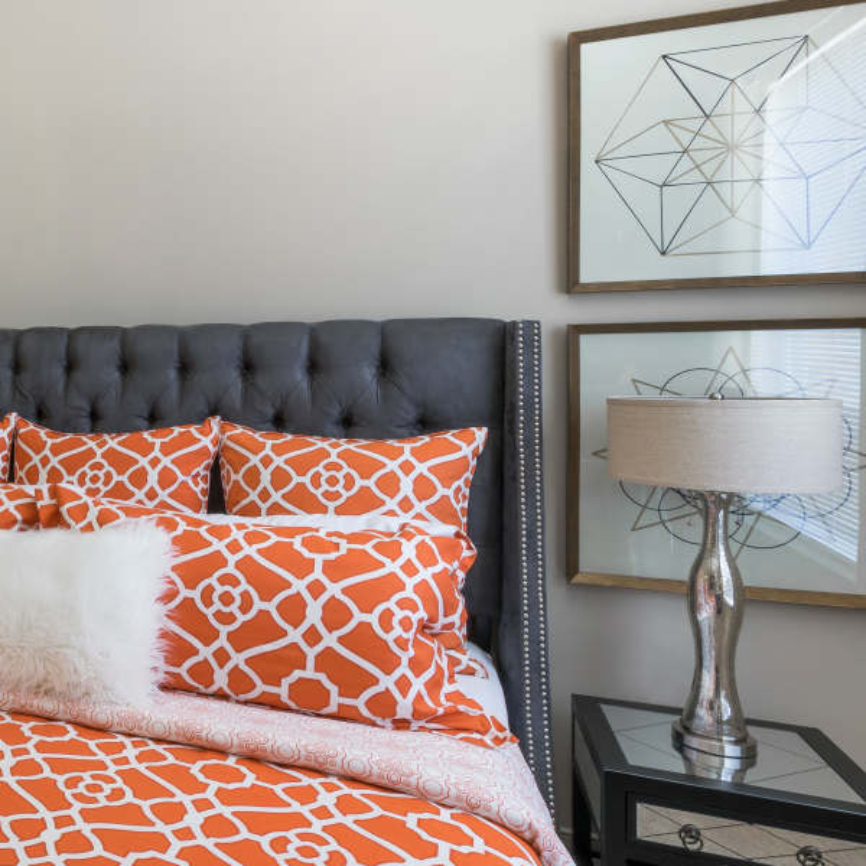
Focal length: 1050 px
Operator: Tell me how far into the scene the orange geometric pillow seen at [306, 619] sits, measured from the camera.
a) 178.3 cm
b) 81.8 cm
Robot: a) 178.3 cm
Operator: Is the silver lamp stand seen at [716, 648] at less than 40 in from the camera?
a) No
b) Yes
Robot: a) No
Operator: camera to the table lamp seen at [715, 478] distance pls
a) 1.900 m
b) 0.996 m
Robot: a) 1.900 m
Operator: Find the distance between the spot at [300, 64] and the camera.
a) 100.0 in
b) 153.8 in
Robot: a) 100.0 in
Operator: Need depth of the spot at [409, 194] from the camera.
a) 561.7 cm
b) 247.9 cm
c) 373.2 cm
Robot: b) 247.9 cm
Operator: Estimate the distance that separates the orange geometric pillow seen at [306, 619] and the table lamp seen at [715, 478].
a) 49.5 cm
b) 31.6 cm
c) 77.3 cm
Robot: c) 77.3 cm
